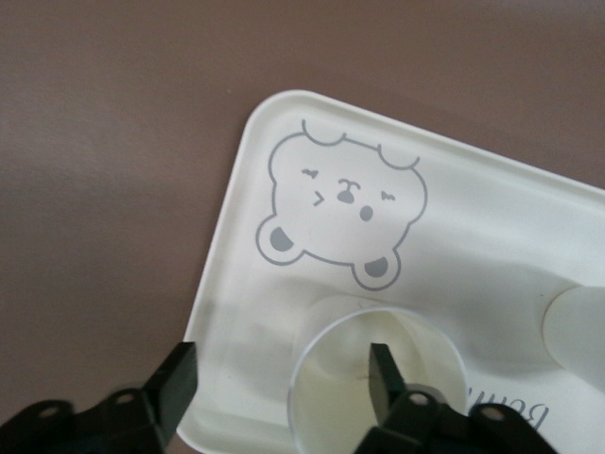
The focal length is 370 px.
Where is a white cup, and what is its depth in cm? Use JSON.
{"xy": [574, 319], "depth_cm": 22.5}
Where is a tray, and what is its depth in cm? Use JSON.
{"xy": [350, 200], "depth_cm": 22.6}
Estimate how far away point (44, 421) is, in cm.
9.8
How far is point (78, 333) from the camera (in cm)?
21.5
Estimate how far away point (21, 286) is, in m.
0.21
